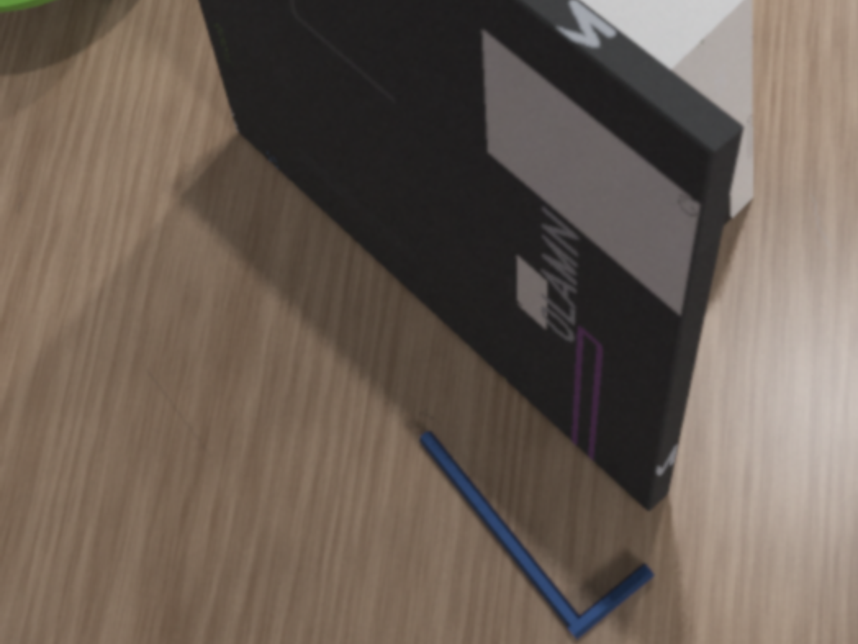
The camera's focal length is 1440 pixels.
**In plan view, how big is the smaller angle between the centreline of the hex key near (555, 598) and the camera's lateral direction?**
54 degrees.

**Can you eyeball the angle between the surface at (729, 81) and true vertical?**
0 degrees.

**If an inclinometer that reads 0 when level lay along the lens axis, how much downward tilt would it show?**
65 degrees.

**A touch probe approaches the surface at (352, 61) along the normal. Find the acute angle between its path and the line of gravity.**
79 degrees.

